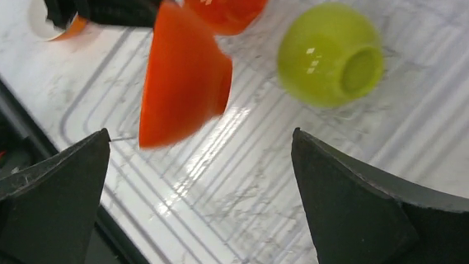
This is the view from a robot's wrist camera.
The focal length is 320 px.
Carrying the lime-green bowl at (x=330, y=56) to the dish rack at (x=209, y=205) means a horizontal move to the left in the frame.
versus the lime-green bowl at (x=330, y=56), the dish rack at (x=209, y=205) in camera depth: farther
For the lime-green bowl at (x=330, y=56) to get to the orange bowl at (x=187, y=82), it must be dragged across the image to the left.
In this shot, the vertical image direction of the dish rack at (x=209, y=205) with respect to the orange bowl at (x=187, y=82) is down.
Sliding the lime-green bowl at (x=330, y=56) over to the dish rack at (x=209, y=205) would move it in the image in this vertical direction: down.
Pushing the orange bowl at (x=187, y=82) to the dish rack at (x=209, y=205) moves it, in depth from the camera, farther
